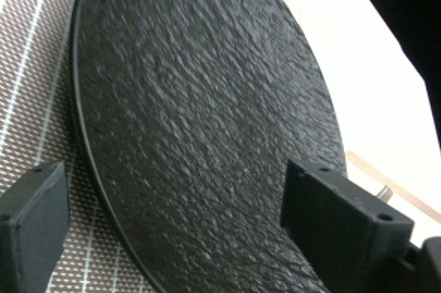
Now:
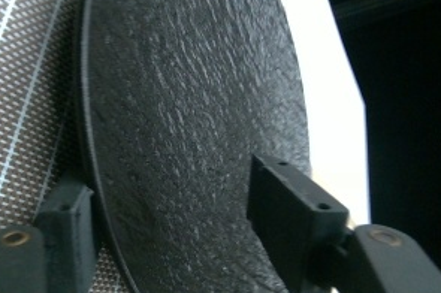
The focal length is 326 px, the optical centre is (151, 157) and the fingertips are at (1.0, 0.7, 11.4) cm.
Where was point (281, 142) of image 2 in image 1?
[306, 132]
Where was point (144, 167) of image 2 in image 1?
[150, 169]
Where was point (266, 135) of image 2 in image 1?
[287, 127]
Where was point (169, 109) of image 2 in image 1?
[172, 117]
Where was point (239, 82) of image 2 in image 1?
[248, 82]
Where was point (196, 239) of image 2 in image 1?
[215, 230]
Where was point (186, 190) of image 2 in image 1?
[198, 187]
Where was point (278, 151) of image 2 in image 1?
[304, 141]
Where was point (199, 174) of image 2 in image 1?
[212, 171]
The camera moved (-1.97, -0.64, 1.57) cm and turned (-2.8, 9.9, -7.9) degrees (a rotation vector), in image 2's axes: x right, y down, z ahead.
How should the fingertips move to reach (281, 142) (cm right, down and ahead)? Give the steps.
Match in image 1: (306, 132)
Lens distortion: small
Without the rotation = (306, 132) rotated by (2.8, -9.9, 7.9) degrees = (245, 135)
Disparity in x = 245 − 281 = -36 px
Pixels from centre = 245 − 151 = 94 px
Depth = (focal length × move right − pixels from centre × move ahead) / disparity = (326 × (-1.97) − 94 × 1.57) / (-36) = (-642.22 − 147.58) / (-36) = -789.8 / (-36) = 21.9 cm
Right of the camera = (x − centre x) × depth / focal length = (281 − 151) × 21.9 / 326 = 8.7 cm
Down from the camera = (y − centre y) × depth / focal length = (142 − 157) × 21.9 / 326 = -1.0 cm
From the fingertips = (right, down, depth) − fingertips = (8.7, -1.0, 21.9) − (1.0, 0.7, 11.4) = (7.7, -1.7, 10.5) cm
If I closed now, would that point be between the fingertips? no
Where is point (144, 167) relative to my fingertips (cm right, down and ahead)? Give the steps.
Match in image 1: (150, 169)
Lens distortion: small
Without the rotation = (150, 169) rotated by (2.8, -9.9, 7.9) degrees = (93, 149)
Disparity in x = 93 − 144 = -51 px
Pixels from centre = 93 − 151 = -58 px
Depth = (focal length × move right − pixels from centre × move ahead) / disparity = (326 × (-1.97) − (-58) × 1.57) / (-51) = (-642.22 − (-91.06)) / (-51) = -551.16 / (-51) = 10.8 cm
Right of the camera = (x − centre x) × depth / focal length = (144 − 151) × 10.8 / 326 = -0.2 cm
Down from the camera = (y − centre y) × depth / focal length = (167 − 157) × 10.8 / 326 = 0.3 cm
From the fingertips = (right, down, depth) − fingertips = (-0.2, 0.3, 10.8) − (1.0, 0.7, 11.4) = (-1.2, -0.4, -0.6) cm
If I closed now, would that point be between the fingertips? yes
